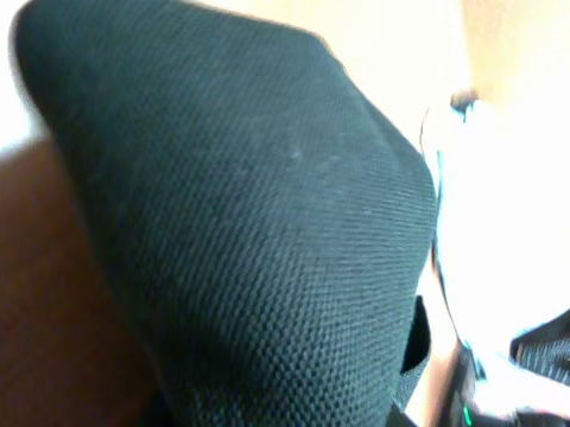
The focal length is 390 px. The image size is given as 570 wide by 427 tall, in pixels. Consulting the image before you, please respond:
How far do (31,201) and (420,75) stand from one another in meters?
0.535

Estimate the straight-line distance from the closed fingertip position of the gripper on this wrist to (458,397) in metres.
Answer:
0.597

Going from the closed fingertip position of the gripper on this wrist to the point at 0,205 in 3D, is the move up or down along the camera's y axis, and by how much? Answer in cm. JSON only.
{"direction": "up", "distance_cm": 3.7}

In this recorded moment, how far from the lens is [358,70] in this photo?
393 mm

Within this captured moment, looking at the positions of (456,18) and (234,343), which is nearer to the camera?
(234,343)

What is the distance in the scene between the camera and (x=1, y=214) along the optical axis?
14.6 centimetres

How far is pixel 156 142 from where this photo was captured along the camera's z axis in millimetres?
69

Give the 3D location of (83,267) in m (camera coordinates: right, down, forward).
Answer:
(-0.089, 0.024, 0.170)

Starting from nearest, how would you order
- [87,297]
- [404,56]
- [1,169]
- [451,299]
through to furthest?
1. [1,169]
2. [87,297]
3. [404,56]
4. [451,299]

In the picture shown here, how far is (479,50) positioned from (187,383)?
92.4 centimetres

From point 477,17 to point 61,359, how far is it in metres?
0.910

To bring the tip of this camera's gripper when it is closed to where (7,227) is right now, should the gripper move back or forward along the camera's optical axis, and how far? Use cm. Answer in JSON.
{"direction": "forward", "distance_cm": 5.2}

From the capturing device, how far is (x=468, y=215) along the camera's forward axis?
2.081 feet

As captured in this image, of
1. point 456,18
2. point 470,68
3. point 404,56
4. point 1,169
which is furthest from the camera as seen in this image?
point 470,68

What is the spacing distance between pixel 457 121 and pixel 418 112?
0.168m

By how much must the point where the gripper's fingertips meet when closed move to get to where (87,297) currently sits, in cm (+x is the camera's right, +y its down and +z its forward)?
(-8.7, 0.3, 7.5)

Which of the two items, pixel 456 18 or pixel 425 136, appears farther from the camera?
pixel 456 18

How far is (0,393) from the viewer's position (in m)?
0.143

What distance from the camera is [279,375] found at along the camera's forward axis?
60 millimetres

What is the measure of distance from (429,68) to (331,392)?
621 millimetres

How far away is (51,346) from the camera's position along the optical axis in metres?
0.158

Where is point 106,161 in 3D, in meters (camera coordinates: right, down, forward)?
(-0.032, -0.009, 0.069)

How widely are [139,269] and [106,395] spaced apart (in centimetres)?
14.3

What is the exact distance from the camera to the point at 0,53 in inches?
5.85

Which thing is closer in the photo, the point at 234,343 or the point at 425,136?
the point at 234,343

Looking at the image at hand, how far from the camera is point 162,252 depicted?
65mm

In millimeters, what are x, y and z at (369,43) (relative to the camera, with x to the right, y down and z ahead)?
(93, -186, 420)
